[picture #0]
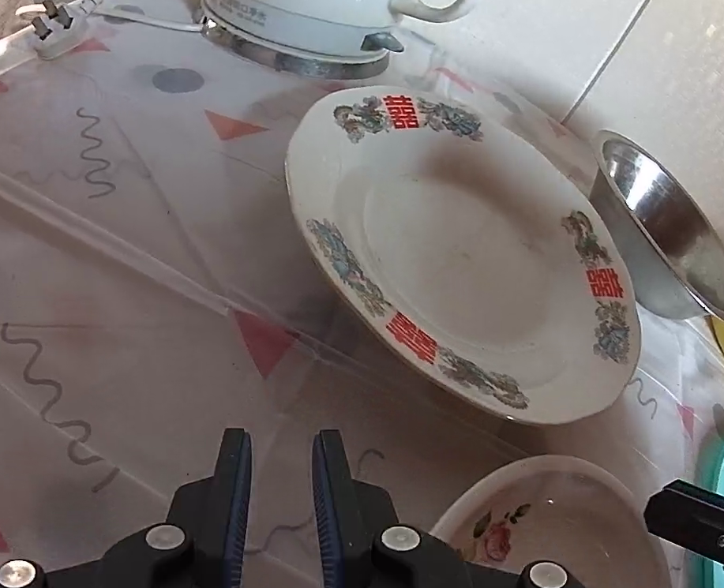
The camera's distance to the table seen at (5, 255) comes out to 15.4 cm.
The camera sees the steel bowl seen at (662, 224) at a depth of 37.1 cm.
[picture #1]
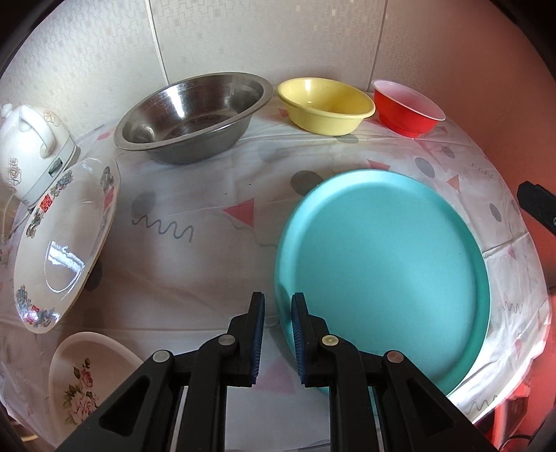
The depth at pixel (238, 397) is 10.6 cm.
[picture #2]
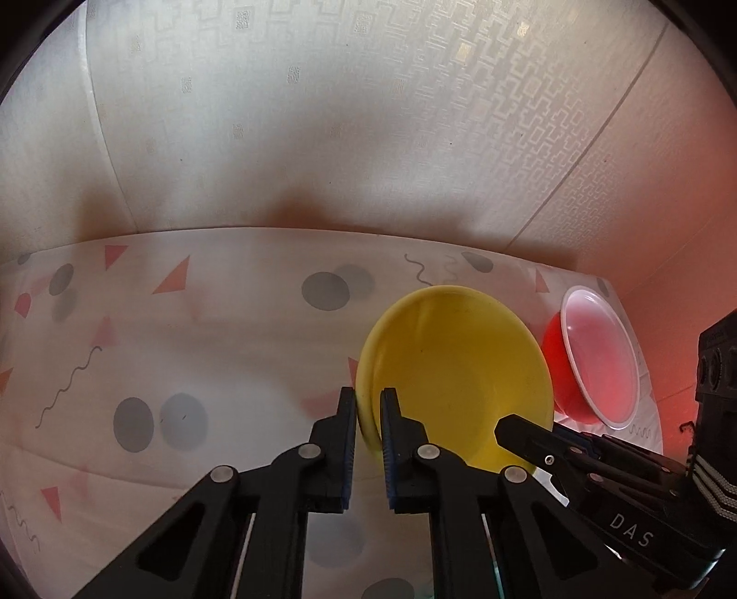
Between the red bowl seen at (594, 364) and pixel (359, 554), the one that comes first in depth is pixel (359, 554).
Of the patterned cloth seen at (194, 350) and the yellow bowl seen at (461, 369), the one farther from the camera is the yellow bowl.
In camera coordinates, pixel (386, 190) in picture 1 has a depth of 17.7 cm.
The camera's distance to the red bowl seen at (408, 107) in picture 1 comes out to 18.0 cm.
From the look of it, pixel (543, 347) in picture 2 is 18.1 cm from the camera.
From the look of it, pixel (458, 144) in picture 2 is 17.3 cm from the camera.
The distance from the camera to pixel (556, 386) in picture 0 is 19.6 cm.
